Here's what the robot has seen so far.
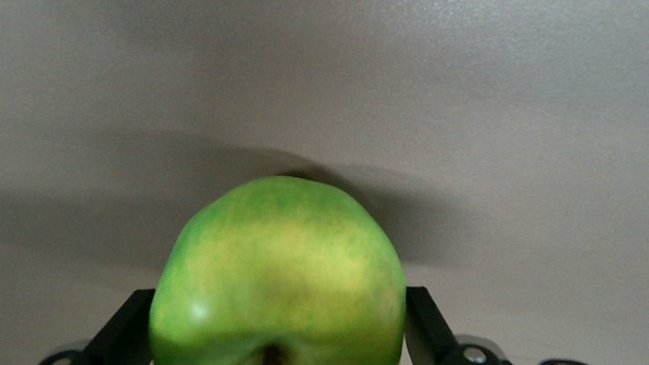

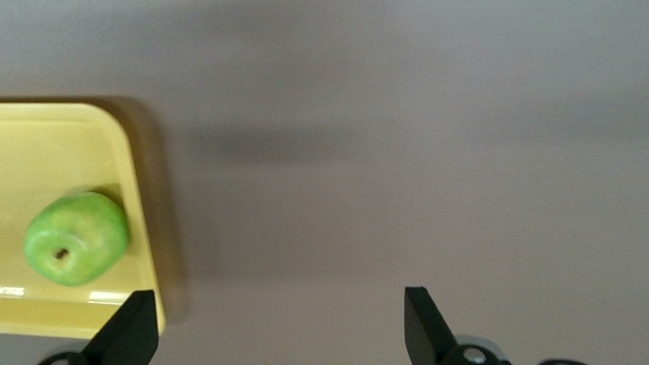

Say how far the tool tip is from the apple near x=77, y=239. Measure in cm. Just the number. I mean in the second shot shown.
26.1

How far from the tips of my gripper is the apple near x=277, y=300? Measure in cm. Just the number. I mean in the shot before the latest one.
6.0

